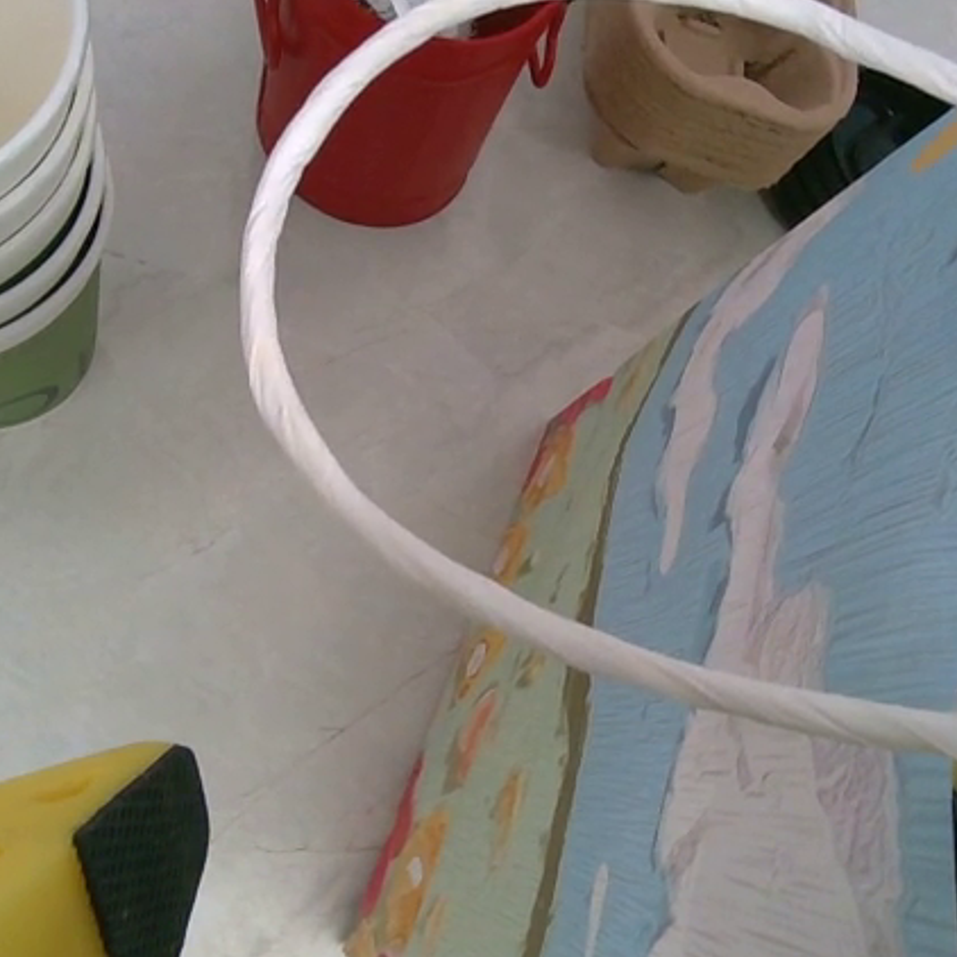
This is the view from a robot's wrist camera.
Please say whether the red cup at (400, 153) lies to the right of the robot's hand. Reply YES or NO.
NO

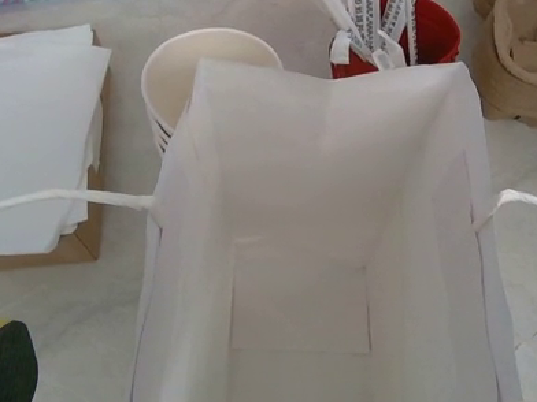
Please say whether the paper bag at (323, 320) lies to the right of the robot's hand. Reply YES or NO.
YES

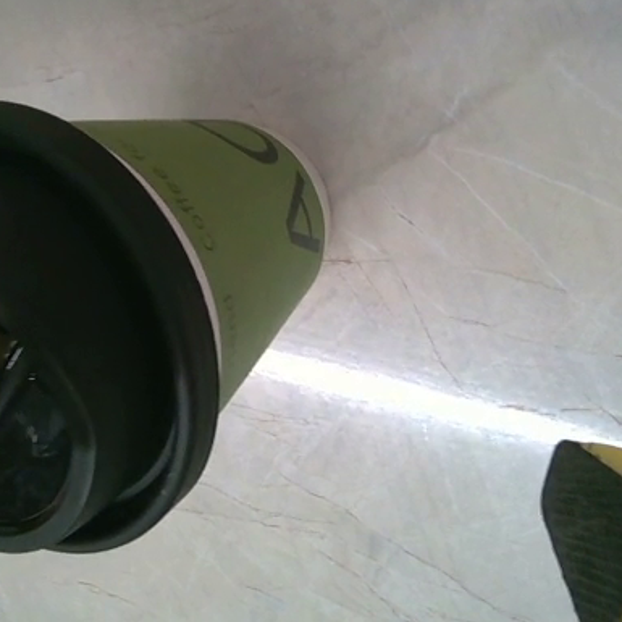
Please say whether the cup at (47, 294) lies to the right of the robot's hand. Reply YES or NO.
NO

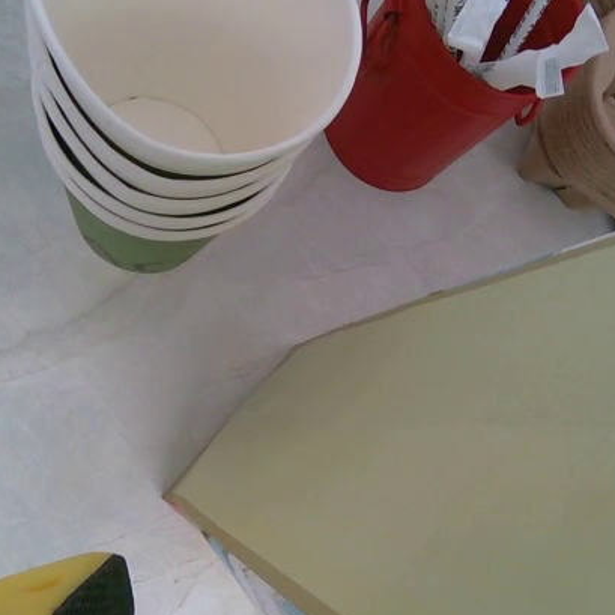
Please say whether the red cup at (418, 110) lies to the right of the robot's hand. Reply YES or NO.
YES

